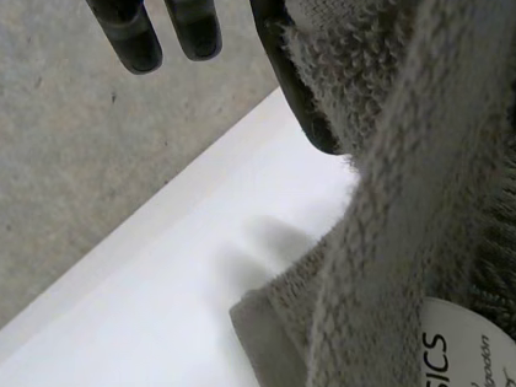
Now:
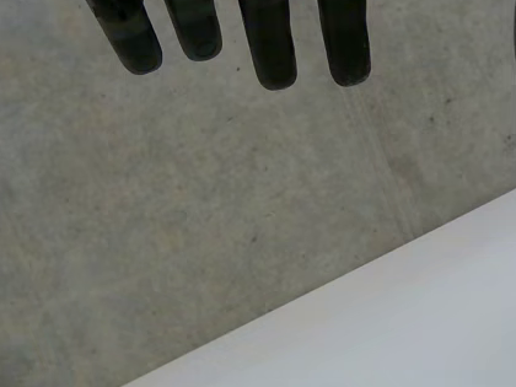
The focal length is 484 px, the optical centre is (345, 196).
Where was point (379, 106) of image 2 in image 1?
out of view
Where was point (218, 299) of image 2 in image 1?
[92, 186]
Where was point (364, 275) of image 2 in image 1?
[269, 107]
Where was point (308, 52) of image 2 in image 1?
out of view
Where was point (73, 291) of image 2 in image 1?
out of view
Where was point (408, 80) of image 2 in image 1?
out of view
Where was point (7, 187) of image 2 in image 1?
out of view
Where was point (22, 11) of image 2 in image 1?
out of view
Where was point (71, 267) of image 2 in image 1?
out of view
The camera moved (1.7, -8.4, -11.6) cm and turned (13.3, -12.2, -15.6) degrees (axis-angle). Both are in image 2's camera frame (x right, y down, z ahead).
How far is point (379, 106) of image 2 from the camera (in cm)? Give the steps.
Same point in image 1: out of view, so can't triangulate
Estimated depth: about 69.5 cm
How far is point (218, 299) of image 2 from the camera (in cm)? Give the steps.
Same point in image 1: (92, 186)
Lens distortion: small
With the camera's turn undone = (92, 186) rotated by (-13.3, 12.2, 15.6) degrees = (206, 245)
Shift in y = 245 - 299 = -54 px
Pixels from centre = 245 - 196 = 49 px
Depth = (focal length * move down - pixels from centre * move ahead) / shift = (484 * (-8.4) - 49 * (-11.6)) / (-54) = (-4065.6 - (-568.4)) / (-54) = -3497.2 / (-54) = 64.8 cm
